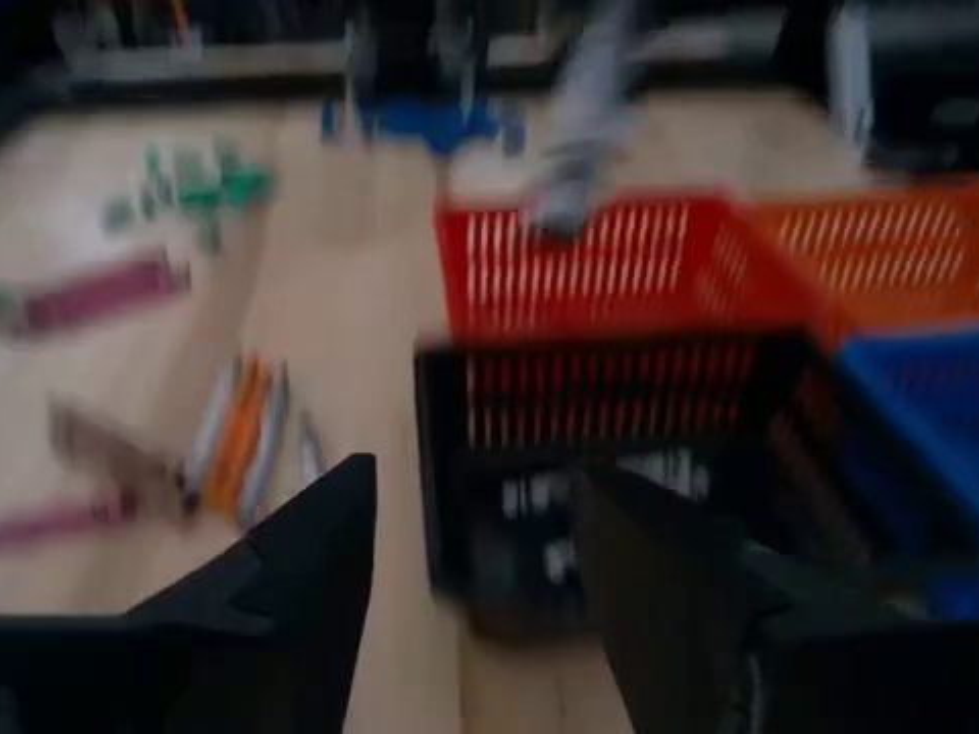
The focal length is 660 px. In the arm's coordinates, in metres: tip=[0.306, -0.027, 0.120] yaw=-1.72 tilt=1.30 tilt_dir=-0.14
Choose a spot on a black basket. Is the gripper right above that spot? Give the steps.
Black basket: at (727, 410)
Going straight down, the gripper lands: below the image
Offset right in the image ≈ 0.113 m
Offset up in the image ≈ 0.138 m
Image right, in the arm's axes = (cos(yaw), sin(yaw)) = (cos(-1.72), sin(-1.72)) = (-0.149, -0.989)
Image up, in the arm's axes = (-sin(yaw), cos(yaw)) = (0.989, -0.149)
Move = offset right × image right + offset up × image up = 0.113 × (-0.149, -0.989) + 0.138 × (0.989, -0.149) = (0.120, -0.132) m
Target = tip + move = (0.306, -0.027) + (0.120, -0.132) = (0.426, -0.159) m
Length of the move = √(0.120² + (-0.132)²) = 0.178 m
Lined up (within 0.02 m)? 0.178 ≥ 0.02, so no
